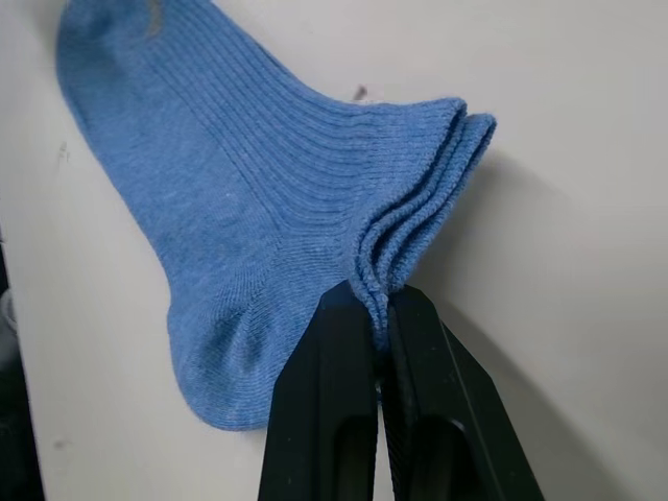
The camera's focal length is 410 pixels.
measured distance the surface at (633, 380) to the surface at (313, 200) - 0.087m
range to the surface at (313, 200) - 0.118m
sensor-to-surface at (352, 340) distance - 0.068m
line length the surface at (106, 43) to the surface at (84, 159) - 0.055m
